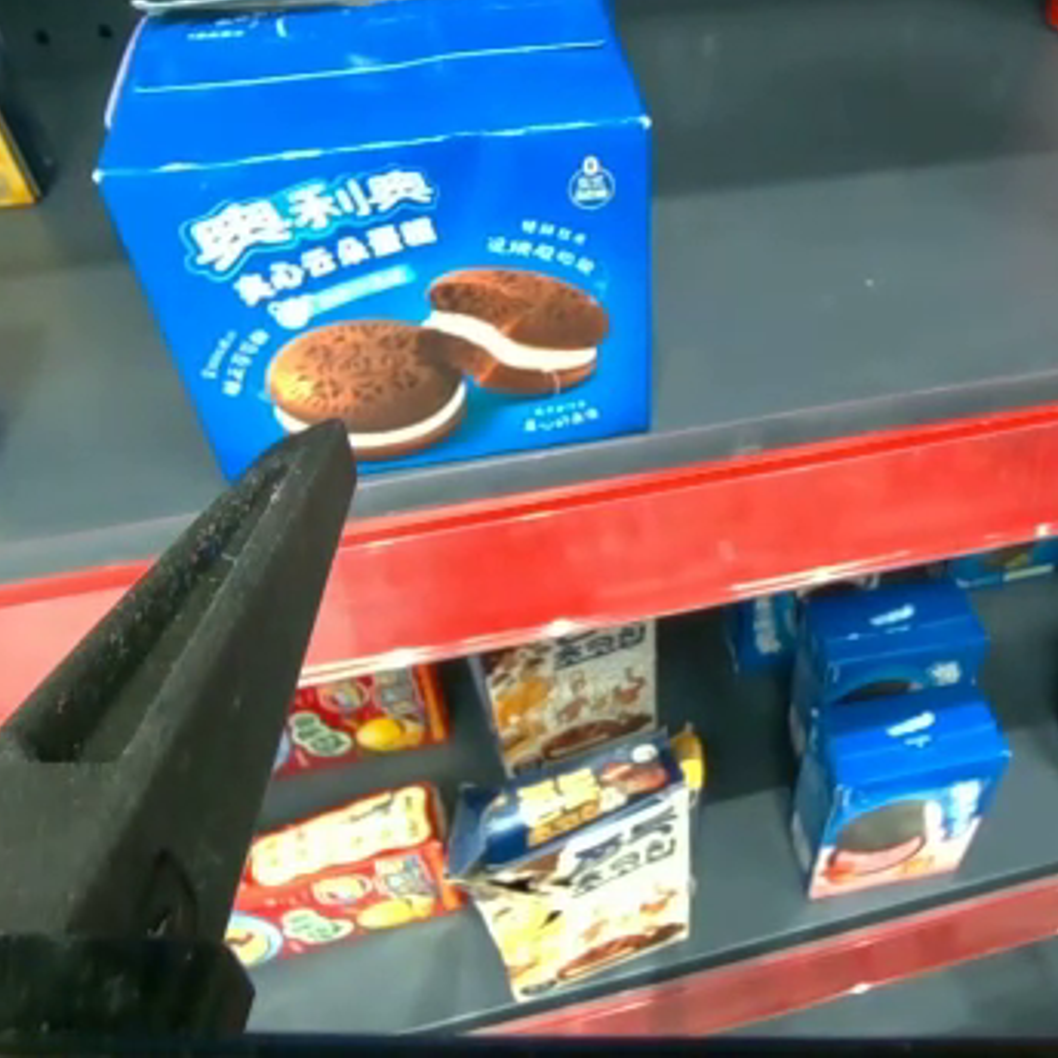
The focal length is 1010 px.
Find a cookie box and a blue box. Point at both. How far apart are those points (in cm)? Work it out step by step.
Cookie box: pixel (905, 755), depth: about 52.2 cm
Blue box: pixel (379, 210), depth: about 21.1 cm
Offset in the image plane: about 26.4 cm
Depth offset = 52.2 - 21.1 = 31.1 cm
Distance = sqrt(offset in the image plane^2 + depth offset^2) = sqrt(26.4^2 + 31.1^2) = 40.8 cm
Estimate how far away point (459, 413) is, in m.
0.253
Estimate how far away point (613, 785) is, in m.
0.482
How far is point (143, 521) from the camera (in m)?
0.252
